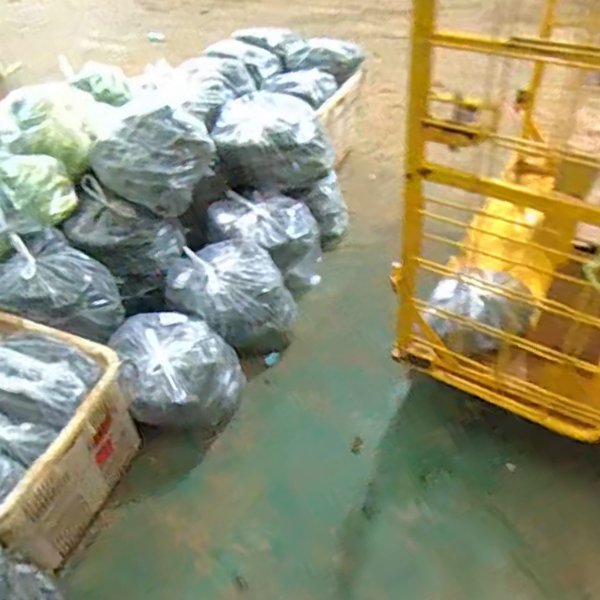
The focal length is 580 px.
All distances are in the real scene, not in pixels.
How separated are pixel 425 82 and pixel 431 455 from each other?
920 mm

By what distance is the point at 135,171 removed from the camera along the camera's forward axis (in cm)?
161.0

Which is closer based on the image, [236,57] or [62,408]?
[62,408]

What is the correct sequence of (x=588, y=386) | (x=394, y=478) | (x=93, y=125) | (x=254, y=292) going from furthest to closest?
(x=93, y=125), (x=254, y=292), (x=394, y=478), (x=588, y=386)

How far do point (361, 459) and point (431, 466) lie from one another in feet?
0.574

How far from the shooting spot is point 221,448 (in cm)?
152.4

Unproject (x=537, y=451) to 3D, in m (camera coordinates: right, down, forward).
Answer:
(0.593, 0.380, 1.454)

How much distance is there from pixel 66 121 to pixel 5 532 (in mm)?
1178

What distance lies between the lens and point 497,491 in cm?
139.4

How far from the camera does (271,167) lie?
1838 millimetres

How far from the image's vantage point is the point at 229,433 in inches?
60.62

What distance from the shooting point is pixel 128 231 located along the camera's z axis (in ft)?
5.534

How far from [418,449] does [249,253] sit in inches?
28.72

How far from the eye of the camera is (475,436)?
4.892 feet

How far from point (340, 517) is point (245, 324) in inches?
22.53

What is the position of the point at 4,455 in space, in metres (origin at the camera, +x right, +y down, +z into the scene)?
(-0.643, 0.337, 1.264)

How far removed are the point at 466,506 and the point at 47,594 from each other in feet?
3.115

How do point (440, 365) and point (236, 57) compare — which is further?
point (236, 57)

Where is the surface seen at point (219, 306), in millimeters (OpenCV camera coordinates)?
(-221, 19, 1605)

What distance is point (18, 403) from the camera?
130.5 centimetres

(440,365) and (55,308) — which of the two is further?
(55,308)

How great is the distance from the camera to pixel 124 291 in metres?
1.664

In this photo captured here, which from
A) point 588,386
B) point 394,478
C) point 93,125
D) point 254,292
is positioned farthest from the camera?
point 93,125
